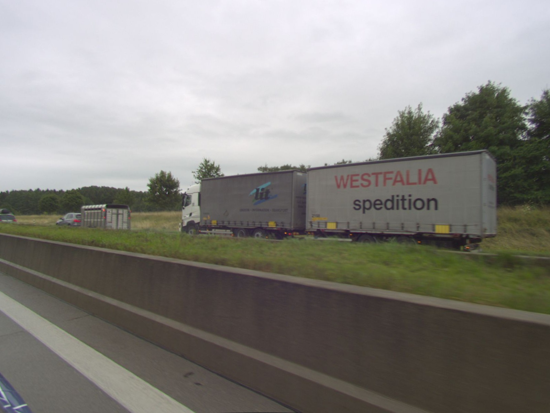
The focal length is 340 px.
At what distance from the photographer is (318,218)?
17063 millimetres

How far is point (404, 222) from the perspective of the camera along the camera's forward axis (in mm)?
14405

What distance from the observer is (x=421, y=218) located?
46.0ft

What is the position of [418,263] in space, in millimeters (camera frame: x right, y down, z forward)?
(1683, 649, 4099)

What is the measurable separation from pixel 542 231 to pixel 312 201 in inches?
356

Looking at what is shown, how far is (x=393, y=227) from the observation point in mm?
14704

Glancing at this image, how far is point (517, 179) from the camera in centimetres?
1206

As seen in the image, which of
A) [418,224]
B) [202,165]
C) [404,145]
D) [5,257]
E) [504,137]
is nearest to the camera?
[5,257]

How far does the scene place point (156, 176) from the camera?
74.2m

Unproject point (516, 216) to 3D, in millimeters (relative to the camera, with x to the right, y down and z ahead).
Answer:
(8267, 321, 12005)

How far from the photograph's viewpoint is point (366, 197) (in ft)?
50.8

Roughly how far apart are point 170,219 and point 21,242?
140 feet

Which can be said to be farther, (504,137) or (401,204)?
(504,137)

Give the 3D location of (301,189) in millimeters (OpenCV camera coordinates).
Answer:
(1359, -830, 17723)

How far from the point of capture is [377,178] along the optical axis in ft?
49.8

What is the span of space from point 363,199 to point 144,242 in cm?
1063

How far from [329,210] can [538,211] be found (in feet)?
26.9

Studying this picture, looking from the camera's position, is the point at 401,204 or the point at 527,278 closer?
the point at 527,278

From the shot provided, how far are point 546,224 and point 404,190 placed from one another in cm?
470

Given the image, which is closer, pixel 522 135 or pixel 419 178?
pixel 419 178

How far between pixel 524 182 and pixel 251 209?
12.7 m

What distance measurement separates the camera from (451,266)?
13.0 feet

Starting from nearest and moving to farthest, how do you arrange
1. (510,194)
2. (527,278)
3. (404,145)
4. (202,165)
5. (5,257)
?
1. (527,278)
2. (5,257)
3. (510,194)
4. (404,145)
5. (202,165)
